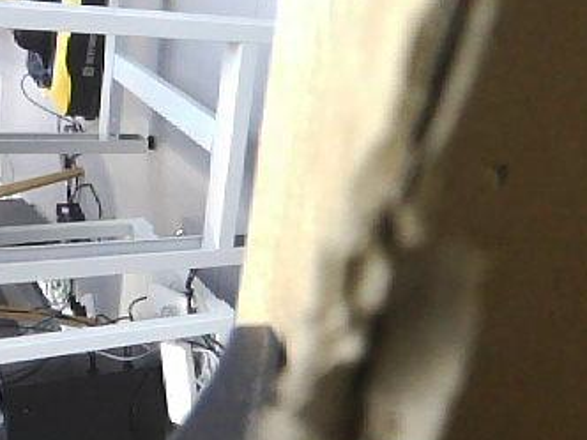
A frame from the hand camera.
Input: how far away is the surface at (144,87) from the camera in this shot
No need to be exact.
Output: roughly 2.8 m
Input: how far away is the surface at (60,315) from the camera in this shot
No need to be exact.
Output: roughly 3.2 m
Input: how far away is the surface at (89,92) from the camera in this shot
No need to be exact.
Output: roughly 3.3 m
Input: how far away is the surface at (78,348) from the camera in this shot
No need to be exact.
Output: roughly 2.1 m
Input: how far away is the surface at (175,91) from the camera in this shot
No need to be exact.
Output: roughly 2.6 m
